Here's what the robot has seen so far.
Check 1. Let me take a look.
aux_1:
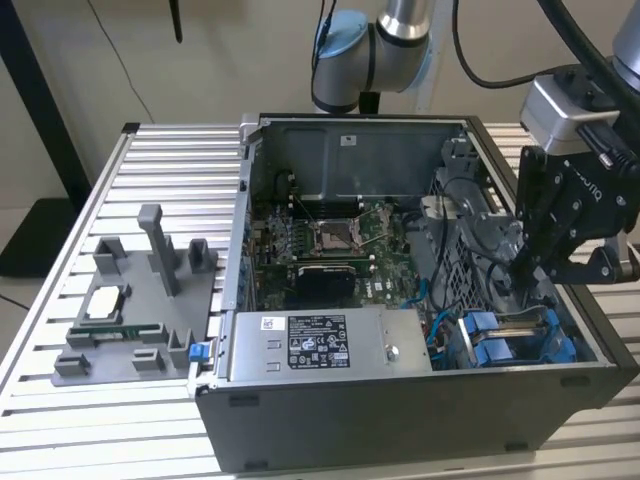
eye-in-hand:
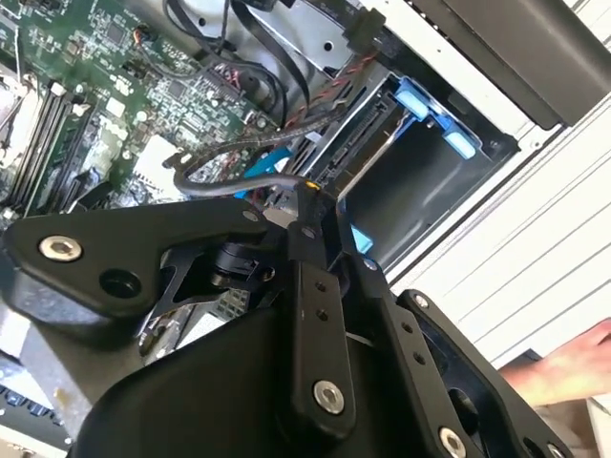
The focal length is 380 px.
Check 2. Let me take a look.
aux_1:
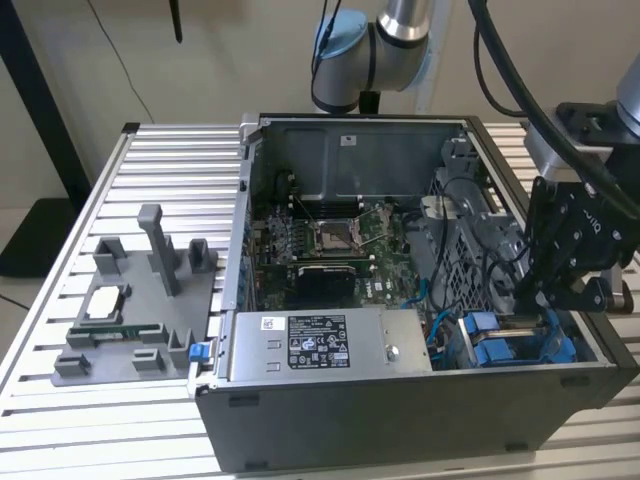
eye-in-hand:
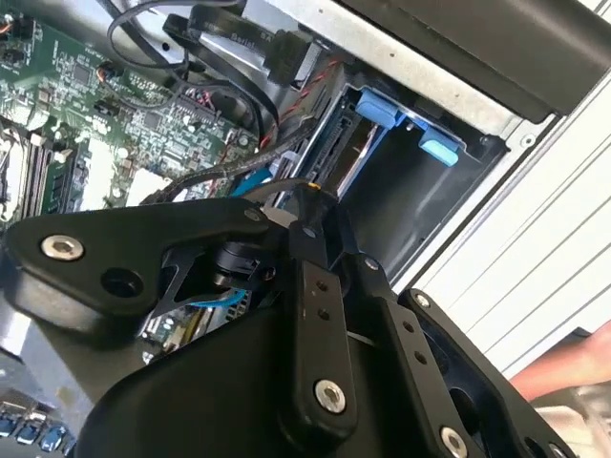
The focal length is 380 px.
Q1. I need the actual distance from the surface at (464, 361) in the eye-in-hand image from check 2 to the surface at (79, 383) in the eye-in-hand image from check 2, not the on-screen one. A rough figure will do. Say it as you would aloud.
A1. nine centimetres

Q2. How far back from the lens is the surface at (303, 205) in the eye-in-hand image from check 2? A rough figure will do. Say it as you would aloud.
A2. fourteen centimetres

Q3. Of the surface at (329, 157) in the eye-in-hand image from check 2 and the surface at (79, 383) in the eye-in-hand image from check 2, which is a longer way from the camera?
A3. the surface at (329, 157) in the eye-in-hand image from check 2

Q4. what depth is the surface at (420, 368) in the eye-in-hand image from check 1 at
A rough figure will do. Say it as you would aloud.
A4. eight centimetres

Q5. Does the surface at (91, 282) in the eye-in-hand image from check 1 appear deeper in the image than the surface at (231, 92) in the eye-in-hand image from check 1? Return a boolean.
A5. false

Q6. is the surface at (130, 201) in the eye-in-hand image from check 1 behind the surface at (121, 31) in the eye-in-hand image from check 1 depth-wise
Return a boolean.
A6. true

